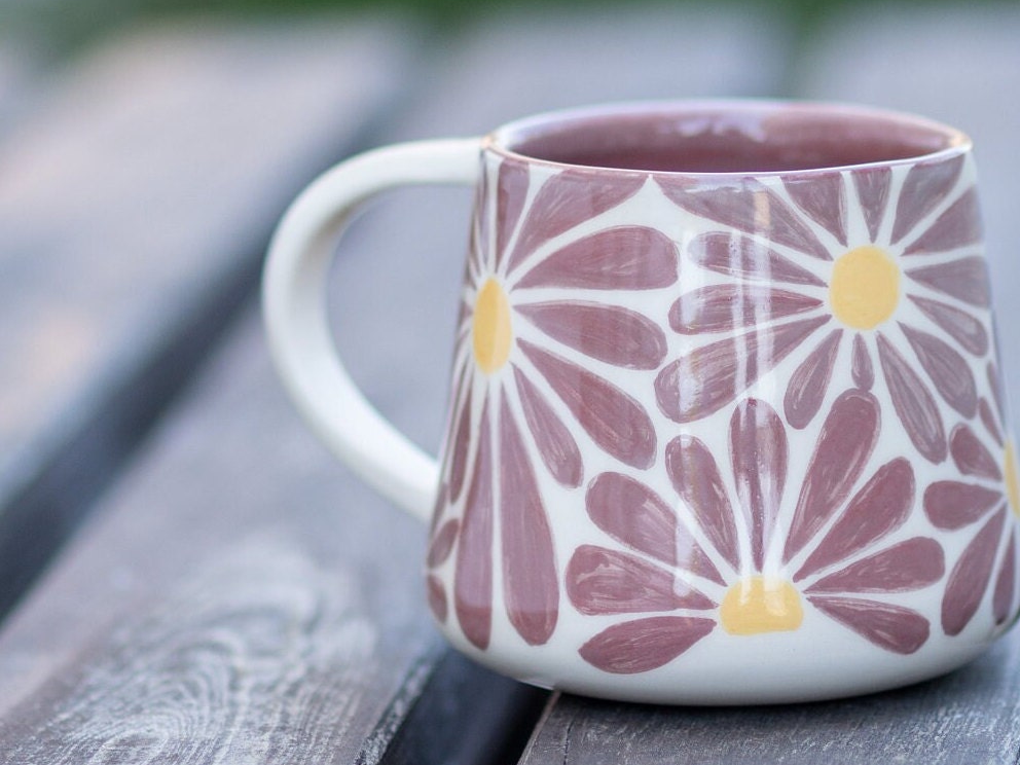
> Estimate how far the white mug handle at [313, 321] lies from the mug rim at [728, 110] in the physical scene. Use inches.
3.1 inches
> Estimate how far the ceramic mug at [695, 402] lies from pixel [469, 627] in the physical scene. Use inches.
2.1 inches
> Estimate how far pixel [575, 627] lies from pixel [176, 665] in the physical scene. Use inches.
3.1 inches
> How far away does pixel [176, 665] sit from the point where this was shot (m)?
0.463 meters
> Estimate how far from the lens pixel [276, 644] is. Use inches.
18.6 inches
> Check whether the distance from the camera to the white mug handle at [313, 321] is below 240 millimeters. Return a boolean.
False
